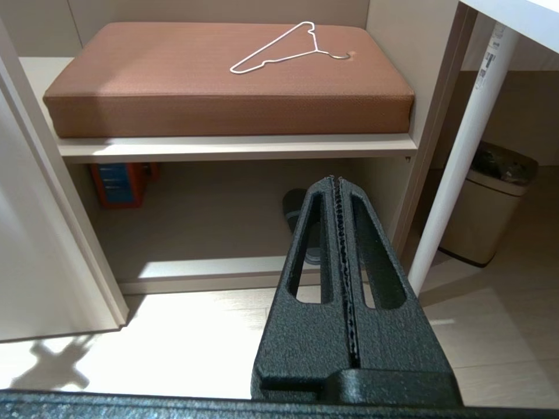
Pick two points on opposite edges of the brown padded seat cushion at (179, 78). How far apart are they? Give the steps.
Real span ≈ 67.0 cm
Endpoints: (55, 80), (400, 75)
Span in the image = √((400 − 55)² + (80 − 75)²) = 345 px
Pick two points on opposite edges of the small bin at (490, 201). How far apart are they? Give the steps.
Real span ≈ 32.8 cm
Endpoints: (466, 262), (511, 150)
Span in the image = √((511 − 466)² + (262 − 150)²) = 121 px
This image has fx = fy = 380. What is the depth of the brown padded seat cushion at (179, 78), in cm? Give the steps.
Depth = focal length × real span / span in the image = 380 × 67.0 / 345 = 73.8 cm
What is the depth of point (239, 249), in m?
1.002
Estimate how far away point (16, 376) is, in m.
0.785
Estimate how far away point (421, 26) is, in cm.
69.7
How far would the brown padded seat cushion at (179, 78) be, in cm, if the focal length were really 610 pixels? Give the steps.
Depth = focal length × real span / span in the image = 610 × 67.0 / 345 = 118.5 cm
